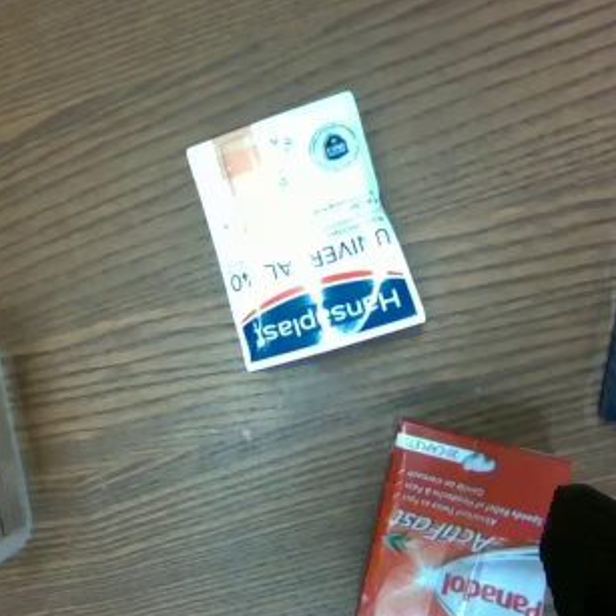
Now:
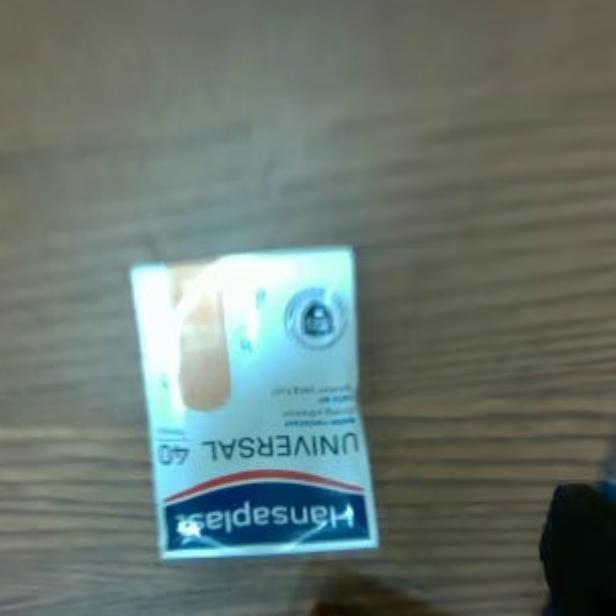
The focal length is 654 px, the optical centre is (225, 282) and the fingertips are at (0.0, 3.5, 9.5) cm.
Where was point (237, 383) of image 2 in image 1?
[282, 213]
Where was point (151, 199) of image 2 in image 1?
[195, 114]
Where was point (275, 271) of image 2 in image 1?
[295, 121]
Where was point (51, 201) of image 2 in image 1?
[117, 135]
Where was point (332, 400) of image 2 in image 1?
[360, 205]
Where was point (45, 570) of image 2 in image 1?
[158, 434]
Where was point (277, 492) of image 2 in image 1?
[333, 293]
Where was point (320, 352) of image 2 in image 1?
[342, 170]
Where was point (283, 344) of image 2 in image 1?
[312, 172]
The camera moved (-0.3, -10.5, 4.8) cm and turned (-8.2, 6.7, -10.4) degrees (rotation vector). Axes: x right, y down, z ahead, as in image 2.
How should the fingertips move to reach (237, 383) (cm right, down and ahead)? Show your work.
Same point in image 1: (282, 213)
Lens distortion: small
Without the rotation = (282, 213) rotated by (8.2, -6.7, 10.4) degrees = (226, 122)
Shift in y = 122 − 383 = -261 px
Pixels from centre = 122 − 282 = -160 px
Depth = (focal length × move down − pixels from centre × move ahead) / shift = (654 × (-10.5) − (-160) × 4.8) / (-261) = (-6867 − (-768)) / (-261) = -6099 / (-261) = 23.4 cm
Right of the camera = (x − centre x) × depth / focal length = (237 − 225) × 23.4 / 654 = 0.4 cm
Down from the camera = (y − centre y) × depth / focal length = (383 − 282) × 23.4 / 654 = 3.6 cm
From the fingertips = (right, down, depth) − fingertips = (0.4, 3.6, 23.4) − (0.0, 3.5, 9.5) = (0.4, 0.1, 13.9) cm
Between the fingers? no
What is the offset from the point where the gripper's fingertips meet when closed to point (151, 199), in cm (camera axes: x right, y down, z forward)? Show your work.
Same point in image 1: (195, 114)
Lens distortion: small
Without the rotation = (195, 114) rotated by (8.2, -6.7, 10.4) degrees = (156, -2)
Shift in y = -2 − 199 = -201 px
Pixels from centre = -2 − 282 = -284 px
Depth = (focal length × move down − pixels from centre × move ahead) / shift = (654 × (-10.5) − (-284) × 4.8) / (-201) = (-6867 − (-1363.2)) / (-201) = -5503.8 / (-201) = 27.4 cm
Right of the camera = (x − centre x) × depth / focal length = (151 − 225) × 27.4 / 654 = -3.1 cm
Down from the camera = (y − centre y) × depth / focal length = (199 − 282) × 27.4 / 654 = -3.5 cm
From the fingertips = (right, down, depth) − fingertips = (-3.1, -3.5, 27.4) − (0.0, 3.5, 9.5) = (-3.1, -7.0, 17.9) cm
Between the fingers? no
